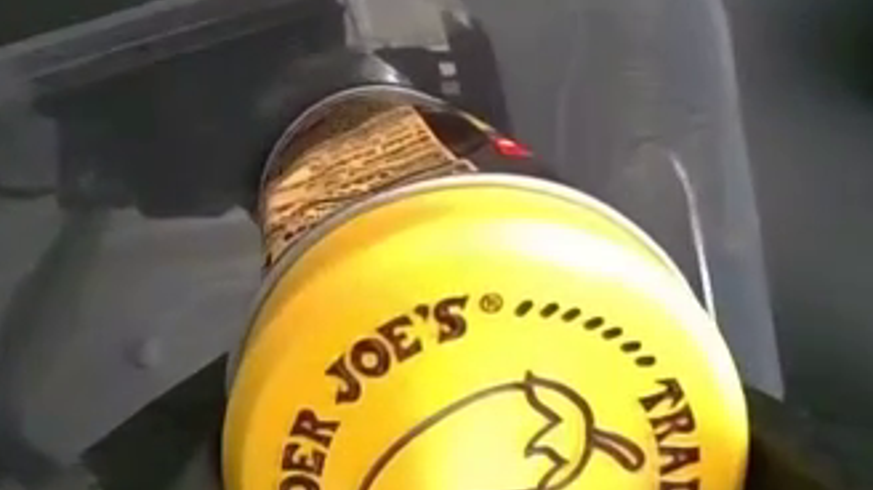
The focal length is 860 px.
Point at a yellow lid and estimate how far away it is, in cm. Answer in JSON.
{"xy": [288, 475], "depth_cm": 7.4}
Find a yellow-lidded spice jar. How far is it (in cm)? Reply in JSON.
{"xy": [485, 430], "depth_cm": 7.4}
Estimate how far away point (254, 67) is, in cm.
17.4
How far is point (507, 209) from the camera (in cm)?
7.3
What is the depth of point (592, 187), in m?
0.19
